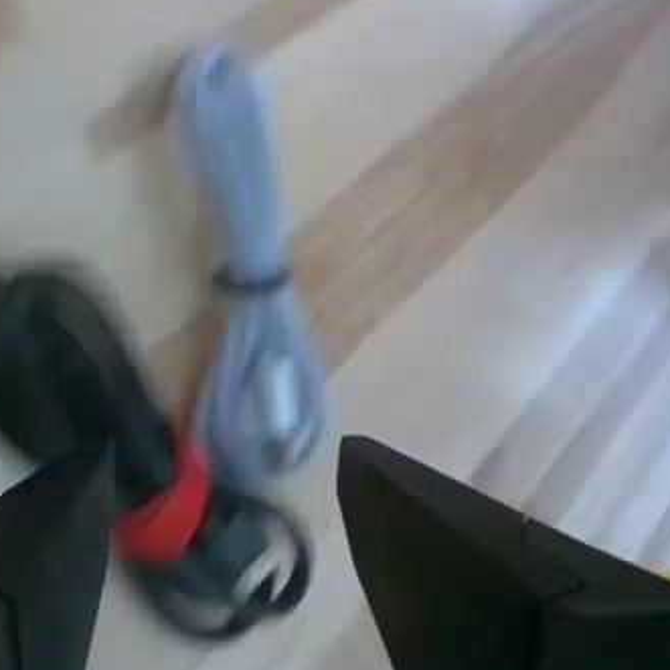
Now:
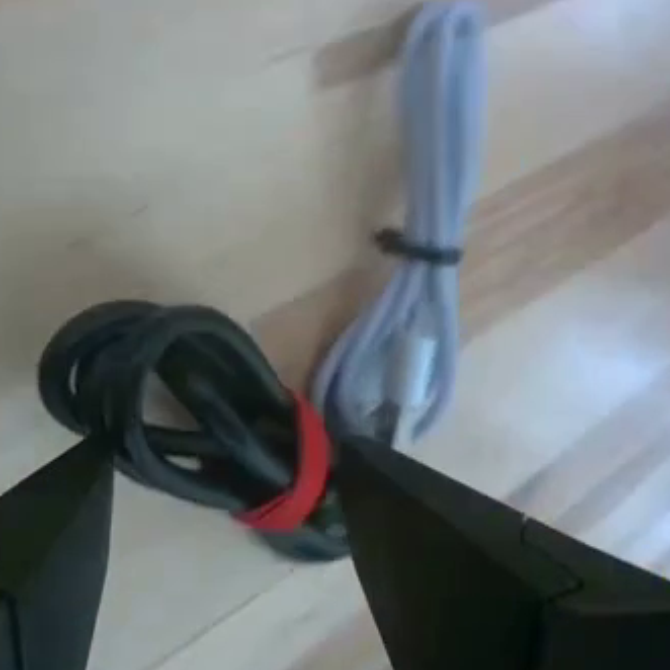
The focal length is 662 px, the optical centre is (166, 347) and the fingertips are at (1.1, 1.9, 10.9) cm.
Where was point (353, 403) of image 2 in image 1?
[235, 440]
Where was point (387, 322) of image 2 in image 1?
[240, 358]
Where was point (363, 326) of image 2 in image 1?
[220, 366]
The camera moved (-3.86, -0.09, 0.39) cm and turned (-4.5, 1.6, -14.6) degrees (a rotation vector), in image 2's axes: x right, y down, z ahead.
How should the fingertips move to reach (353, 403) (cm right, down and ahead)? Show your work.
Same point in image 1: (235, 440)
Lens distortion: small
Corrected for the turn = (235, 440) rotated by (4.5, -1.6, 14.6) degrees = (197, 400)
Disparity in x = 197 - 353 = -156 px
Pixels from centre = 197 - 166 = 31 px
Depth = (focal length * move right - pixels from centre * move ahead) / disparity = (662 * (-3.86) - 31 * 0.39) / (-156) = (-2555.32 - 12.09) / (-156) = -2567.41 / (-156) = 16.5 cm
Right of the camera = (x - centre x) * depth / focal length = (353 - 166) * 16.5 / 662 = 4.7 cm
Down from the camera = (y - centre y) * depth / focal length = (403 - 347) * 16.5 / 662 = 1.4 cm
From the fingertips = (right, down, depth) - fingertips = (4.7, 1.4, 16.5) - (1.1, 1.9, 10.9) = (3.6, -0.5, 5.6) cm
Would the fingertips close on that exact spot? no
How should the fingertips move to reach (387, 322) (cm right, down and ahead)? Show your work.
Same point in image 1: (240, 358)
Lens distortion: small
Corrected for the turn = (240, 358) rotated by (4.5, -1.6, 14.6) degrees = (223, 322)
Disparity in x = 223 - 387 = -164 px
Pixels from centre = 223 - 166 = 57 px
Depth = (focal length * move right - pixels from centre * move ahead) / disparity = (662 * (-3.86) - 57 * 0.39) / (-164) = (-2555.32 - 22.23) / (-164) = -2577.55 / (-164) = 15.7 cm
Right of the camera = (x - centre x) * depth / focal length = (387 - 166) * 15.7 / 662 = 5.2 cm
Down from the camera = (y - centre y) * depth / focal length = (322 - 347) * 15.7 / 662 = -0.6 cm
From the fingertips = (right, down, depth) - fingertips = (5.2, -0.6, 15.7) - (1.1, 1.9, 10.9) = (4.1, -2.5, 4.8) cm
Would the fingertips close on that exact spot? no
